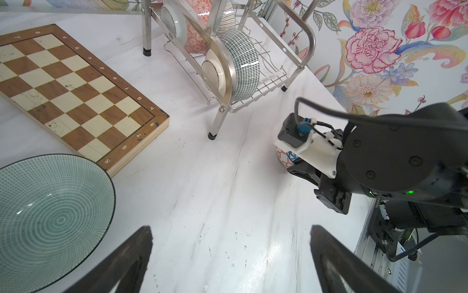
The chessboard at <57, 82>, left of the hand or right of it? left
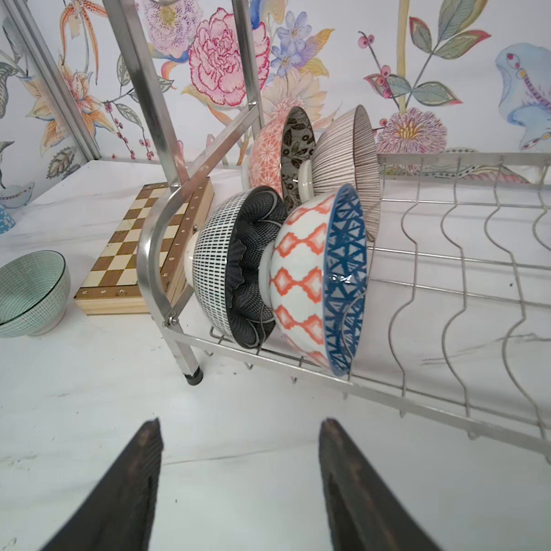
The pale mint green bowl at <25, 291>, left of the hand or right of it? left
